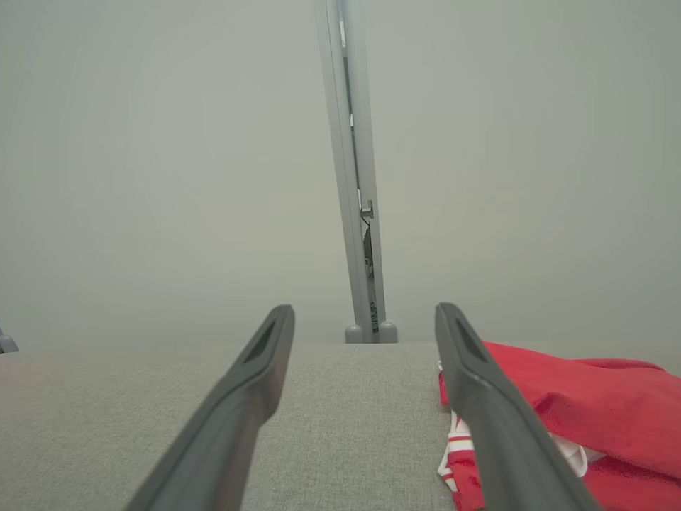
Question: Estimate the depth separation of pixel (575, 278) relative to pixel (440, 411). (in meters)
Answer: 0.331 meters

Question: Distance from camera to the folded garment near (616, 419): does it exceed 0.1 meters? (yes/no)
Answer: Yes

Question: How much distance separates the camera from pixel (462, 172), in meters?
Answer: 0.613 meters

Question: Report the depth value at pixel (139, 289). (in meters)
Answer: 0.806 meters

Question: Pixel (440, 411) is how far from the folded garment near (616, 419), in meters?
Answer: 0.131 meters

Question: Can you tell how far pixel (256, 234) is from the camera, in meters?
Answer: 0.713 meters

